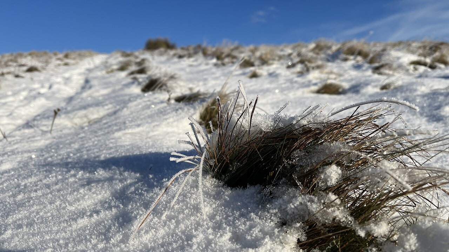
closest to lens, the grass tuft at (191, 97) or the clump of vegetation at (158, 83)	The grass tuft
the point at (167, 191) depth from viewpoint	40.6 inches
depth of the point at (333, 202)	34.8 inches
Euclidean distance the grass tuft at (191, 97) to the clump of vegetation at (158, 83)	25.7 inches
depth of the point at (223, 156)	40.6 inches
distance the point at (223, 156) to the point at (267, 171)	6.1 inches
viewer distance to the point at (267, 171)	39.9 inches
